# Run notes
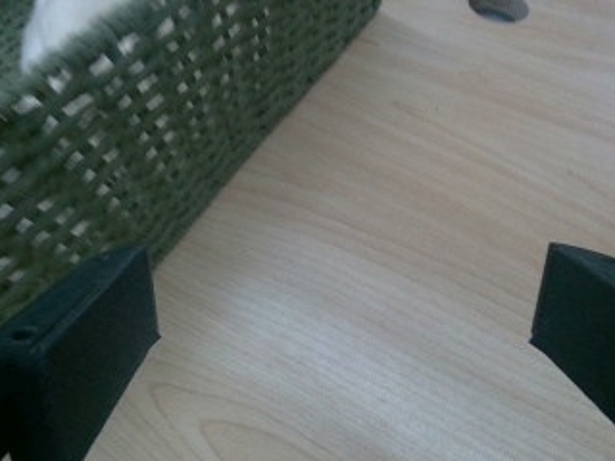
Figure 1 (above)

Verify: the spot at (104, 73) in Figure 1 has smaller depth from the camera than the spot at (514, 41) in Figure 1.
yes
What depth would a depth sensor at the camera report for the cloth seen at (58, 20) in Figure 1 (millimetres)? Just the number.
200
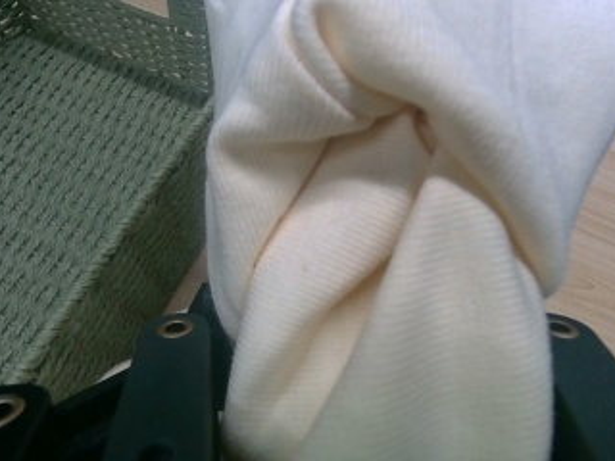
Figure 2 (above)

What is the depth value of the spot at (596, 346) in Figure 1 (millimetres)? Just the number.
76
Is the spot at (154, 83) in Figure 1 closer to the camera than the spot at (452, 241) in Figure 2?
no
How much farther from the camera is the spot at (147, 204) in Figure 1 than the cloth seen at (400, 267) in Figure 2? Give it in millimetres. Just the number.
121
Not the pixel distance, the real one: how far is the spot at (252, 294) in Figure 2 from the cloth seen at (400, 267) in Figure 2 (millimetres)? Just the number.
24
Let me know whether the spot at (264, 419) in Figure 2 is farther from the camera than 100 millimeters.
no
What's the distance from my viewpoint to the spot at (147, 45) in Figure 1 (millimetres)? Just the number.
139
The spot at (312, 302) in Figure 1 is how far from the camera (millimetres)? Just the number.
207
